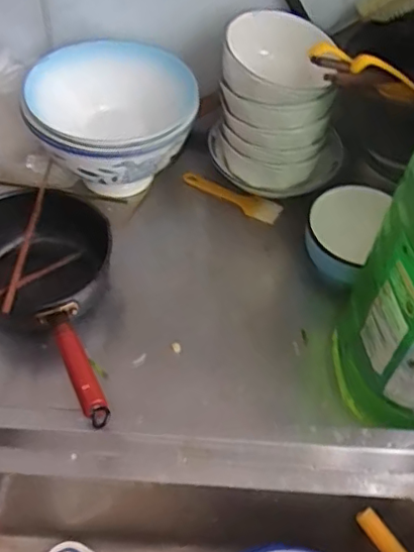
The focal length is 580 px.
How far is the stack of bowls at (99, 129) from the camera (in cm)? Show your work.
Edges: (21, 107), (199, 107)
Real size ≈ 24.9 cm
Size in the image = 199 - 21 = 178 px
Distance = focal length · real size / size in the image = 580 · 24.9 / 178 = 81.1 cm
